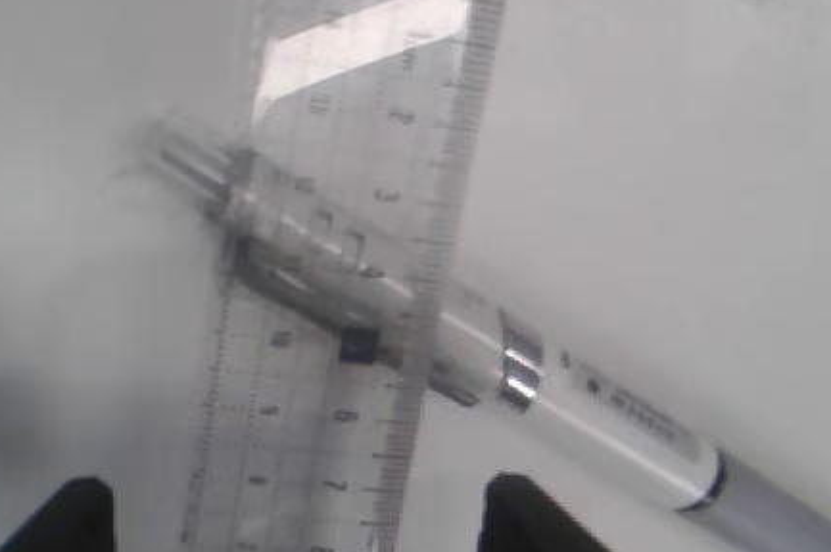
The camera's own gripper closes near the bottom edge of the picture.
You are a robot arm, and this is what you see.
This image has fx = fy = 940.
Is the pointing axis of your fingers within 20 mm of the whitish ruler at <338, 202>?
No.
